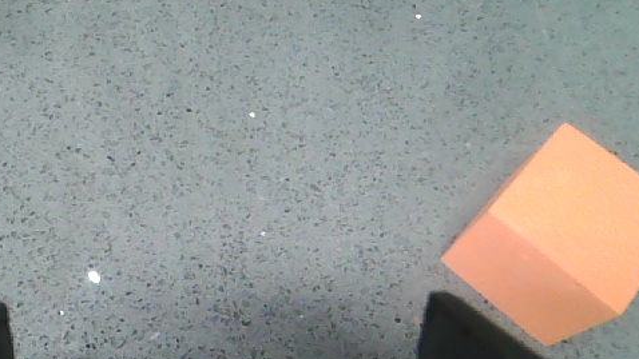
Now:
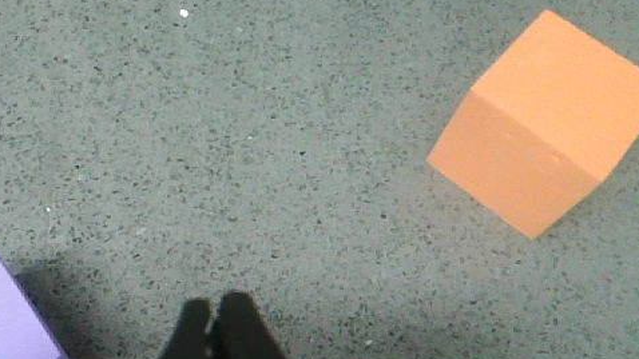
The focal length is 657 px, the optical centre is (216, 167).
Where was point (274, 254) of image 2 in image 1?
out of view
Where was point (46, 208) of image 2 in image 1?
[59, 312]
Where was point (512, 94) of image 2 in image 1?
[531, 217]
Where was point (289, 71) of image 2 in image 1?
[302, 161]
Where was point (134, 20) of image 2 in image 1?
[147, 105]
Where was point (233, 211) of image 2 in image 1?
[247, 314]
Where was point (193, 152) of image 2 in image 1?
[206, 250]
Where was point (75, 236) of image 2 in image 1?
[89, 342]
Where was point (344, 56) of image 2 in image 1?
[357, 145]
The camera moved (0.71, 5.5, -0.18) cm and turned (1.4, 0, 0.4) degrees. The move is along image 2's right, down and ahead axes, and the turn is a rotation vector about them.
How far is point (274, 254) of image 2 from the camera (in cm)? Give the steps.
Match in image 1: out of view, so can't triangulate
Depth by eye ~ 29.6 cm
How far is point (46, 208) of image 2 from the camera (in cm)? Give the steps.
Match in image 1: (59, 312)
Lens distortion: small
With the camera's turn undone = (59, 312) rotated by (-1.4, 0, -0.4) degrees = (59, 330)
Shift in y = 330 - 208 = 122 px
Pixels from centre = 330 - 167 = 163 px
Depth = (focal length * move down - pixels from centre * move ahead) / shift = (657 * 5.5 - 163 * (-0.18)) / 122 = (3613.5 - (-29.34)) / 122 = 3642.84 / 122 = 29.9 cm
